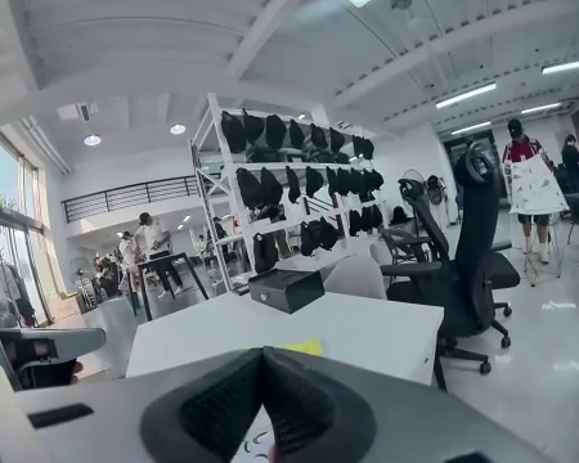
I want to know how far the point at (x=178, y=144) is from the camera. Tell me briefly.
=> Close to 5.81 meters.
Please compute the straight-line distance between the point at (x=178, y=144) and the point at (x=189, y=179). Tell me briefly.
=> About 1.32 meters.
Who's closer to the camera, the point at (x=234, y=126) or the point at (x=336, y=239)? Answer in a sentence.
=> The nearer one is the point at (x=234, y=126).
Find the depth of the point at (x=294, y=336). Tell me briefly.
=> Around 0.38 meters.
Give me the depth of the point at (x=269, y=239). Tell me briefly.
=> Roughly 1.15 meters.
Compared with the point at (x=189, y=179), is the point at (x=256, y=91) farther from the camera? True or false?
=> False
